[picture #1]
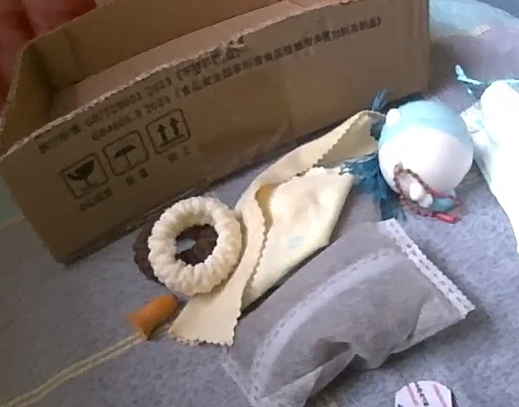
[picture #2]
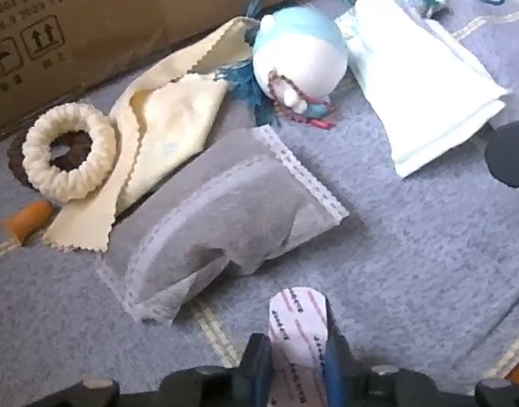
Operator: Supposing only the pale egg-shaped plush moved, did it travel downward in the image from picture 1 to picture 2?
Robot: No.
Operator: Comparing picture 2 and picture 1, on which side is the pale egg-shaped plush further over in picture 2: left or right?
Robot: Left.
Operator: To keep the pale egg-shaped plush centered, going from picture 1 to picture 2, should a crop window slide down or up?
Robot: Up.
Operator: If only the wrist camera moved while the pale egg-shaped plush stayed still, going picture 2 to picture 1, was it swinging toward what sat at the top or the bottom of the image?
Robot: The top.
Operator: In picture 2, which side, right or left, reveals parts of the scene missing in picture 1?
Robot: Right.
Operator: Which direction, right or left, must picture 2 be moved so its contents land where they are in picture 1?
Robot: Right.
